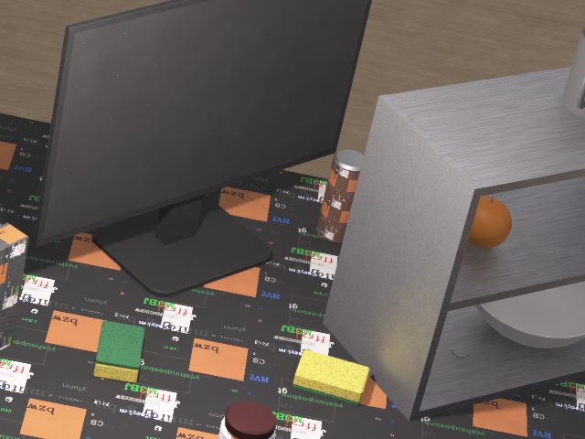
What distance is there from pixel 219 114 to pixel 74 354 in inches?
15.43

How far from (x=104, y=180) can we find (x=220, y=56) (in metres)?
0.227

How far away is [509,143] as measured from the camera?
282.7 cm

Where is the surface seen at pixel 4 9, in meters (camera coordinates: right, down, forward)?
(-0.643, -0.468, 4.956)

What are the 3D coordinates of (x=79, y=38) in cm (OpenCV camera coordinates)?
(-26.6, -22.5, 276.6)

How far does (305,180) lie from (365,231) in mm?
431

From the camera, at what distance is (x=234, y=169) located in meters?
3.124

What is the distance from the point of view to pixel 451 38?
524.2 centimetres

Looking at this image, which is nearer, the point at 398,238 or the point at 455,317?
the point at 398,238

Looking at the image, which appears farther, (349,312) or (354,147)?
(354,147)

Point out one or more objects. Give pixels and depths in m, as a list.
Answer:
- can [339,195]: 3.183 m
- monitor [190,126]: 3.007 m

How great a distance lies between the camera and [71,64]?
278.2cm

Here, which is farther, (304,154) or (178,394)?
(304,154)

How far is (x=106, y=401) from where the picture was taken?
2.837 m

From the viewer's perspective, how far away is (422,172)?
110.47 inches

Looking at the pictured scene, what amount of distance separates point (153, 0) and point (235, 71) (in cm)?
214.9

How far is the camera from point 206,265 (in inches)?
122.34

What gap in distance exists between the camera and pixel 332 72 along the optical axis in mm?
3154
